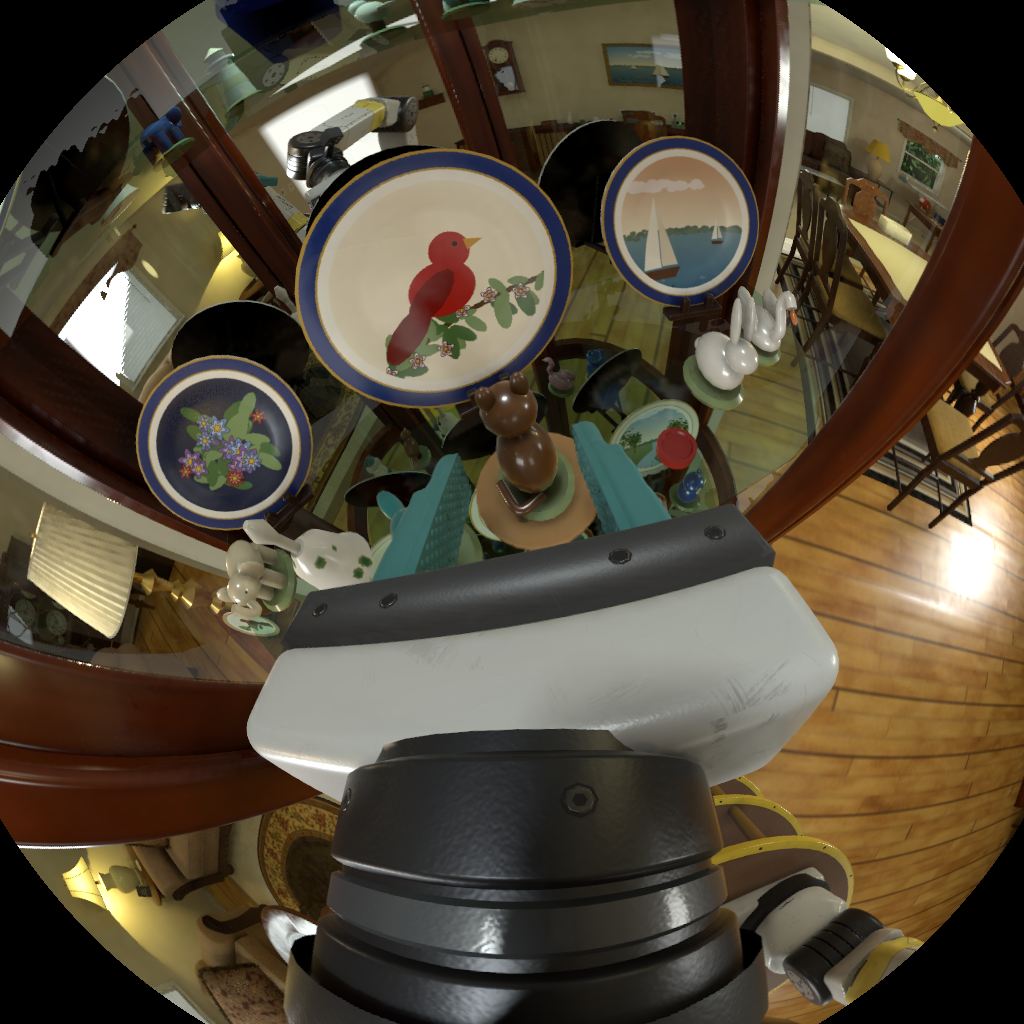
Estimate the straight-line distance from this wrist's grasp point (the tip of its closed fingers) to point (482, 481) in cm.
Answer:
7.9

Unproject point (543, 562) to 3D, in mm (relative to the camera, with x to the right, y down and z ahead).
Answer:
(6, 10, 73)

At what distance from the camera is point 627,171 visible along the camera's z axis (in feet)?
0.586

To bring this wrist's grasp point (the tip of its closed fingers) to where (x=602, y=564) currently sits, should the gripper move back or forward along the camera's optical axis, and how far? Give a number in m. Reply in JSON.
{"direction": "back", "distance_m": 0.116}

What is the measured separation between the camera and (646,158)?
0.169 metres

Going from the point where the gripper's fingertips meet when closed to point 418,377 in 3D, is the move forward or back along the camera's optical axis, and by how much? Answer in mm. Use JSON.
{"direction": "forward", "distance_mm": 76}

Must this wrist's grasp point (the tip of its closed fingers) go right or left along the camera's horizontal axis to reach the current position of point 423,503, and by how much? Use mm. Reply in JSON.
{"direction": "left", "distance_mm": 39}

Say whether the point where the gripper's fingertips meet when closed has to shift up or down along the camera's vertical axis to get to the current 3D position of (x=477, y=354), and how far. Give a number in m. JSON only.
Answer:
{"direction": "up", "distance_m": 0.097}

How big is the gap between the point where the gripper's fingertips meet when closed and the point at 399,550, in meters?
0.091

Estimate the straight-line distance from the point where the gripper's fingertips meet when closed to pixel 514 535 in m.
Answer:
0.069

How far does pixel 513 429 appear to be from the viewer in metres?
0.178

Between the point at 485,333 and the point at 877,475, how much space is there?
7.013ft

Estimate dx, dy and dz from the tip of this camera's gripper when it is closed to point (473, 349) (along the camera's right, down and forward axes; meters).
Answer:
(-0.034, -0.100, 0.078)

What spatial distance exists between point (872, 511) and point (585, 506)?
6.399 ft

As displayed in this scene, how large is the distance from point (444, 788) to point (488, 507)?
0.222m

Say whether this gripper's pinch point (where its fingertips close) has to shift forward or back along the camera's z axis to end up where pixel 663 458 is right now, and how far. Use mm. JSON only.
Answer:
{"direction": "forward", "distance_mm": 50}

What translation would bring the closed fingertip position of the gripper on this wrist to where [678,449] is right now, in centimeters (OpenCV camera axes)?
(11.3, -1.7, 4.8)

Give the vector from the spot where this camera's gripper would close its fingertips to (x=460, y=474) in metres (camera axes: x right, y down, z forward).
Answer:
(-0.029, 0.009, -0.009)

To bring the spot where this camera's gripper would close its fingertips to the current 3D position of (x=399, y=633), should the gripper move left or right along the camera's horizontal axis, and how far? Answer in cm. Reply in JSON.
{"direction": "left", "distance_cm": 2.6}

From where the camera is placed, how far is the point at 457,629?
64mm
